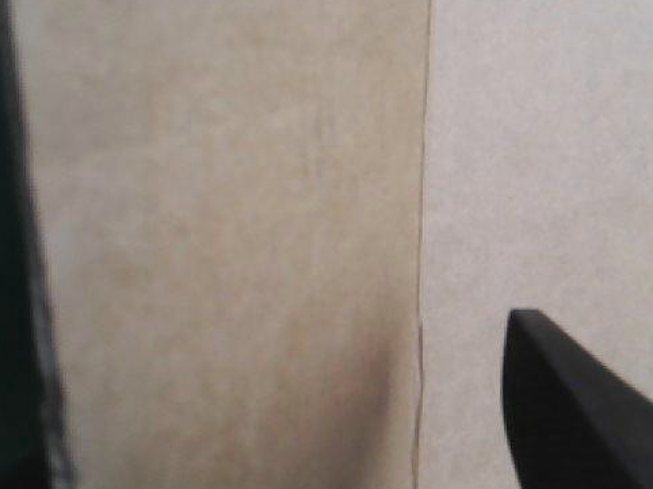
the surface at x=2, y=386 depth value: 0.122 m
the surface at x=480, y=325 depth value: 0.171 m
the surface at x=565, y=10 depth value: 0.156 m
